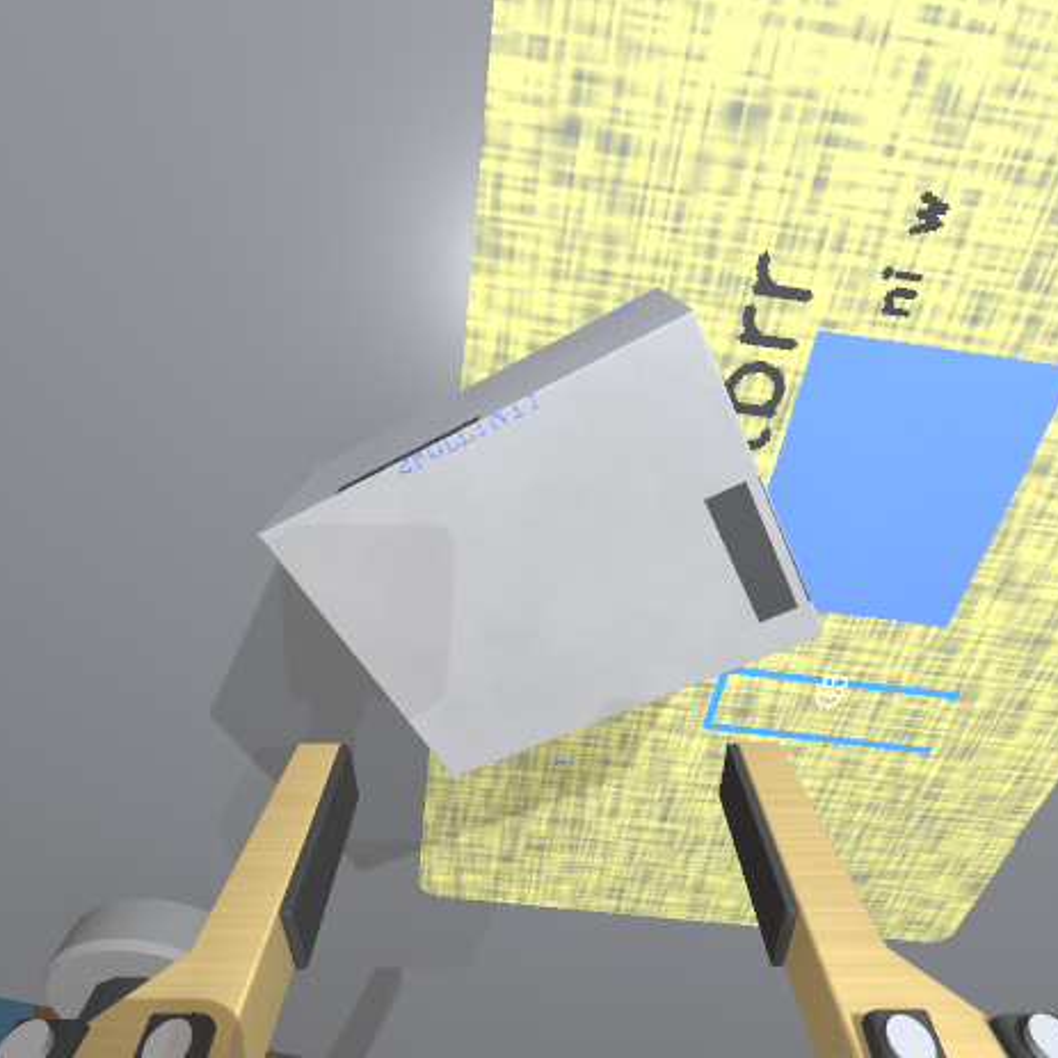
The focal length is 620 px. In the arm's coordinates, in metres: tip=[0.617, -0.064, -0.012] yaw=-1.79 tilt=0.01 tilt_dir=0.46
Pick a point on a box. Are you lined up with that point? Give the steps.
Box: at (551, 542)
Spot straight below the gripper: (540, 600)
Gap right in the image ≈ 0.003 m
Gap up in the image ≈ 0.017 m
Image right, in the arm's axes = (cos(yaw), sin(yaw)) = (cos(-1.79), sin(-1.79)) = (-0.217, -0.976)
Image up, in the arm's axes = (-sin(yaw), cos(yaw)) = (0.976, -0.217)
Move = gap right × image right + gap up × image up = 0.003 × (-0.217, -0.976) + 0.017 × (0.976, -0.217) = (0.016, -0.007) m
Target = tip + move = (0.617, -0.064) + (0.016, -0.007) = (0.633, -0.071) m
Length of the move = √(0.016² + (-0.007)²) = 0.017 m
Lined up (within 0.02 m)? 0.017 < 0.02, so yes
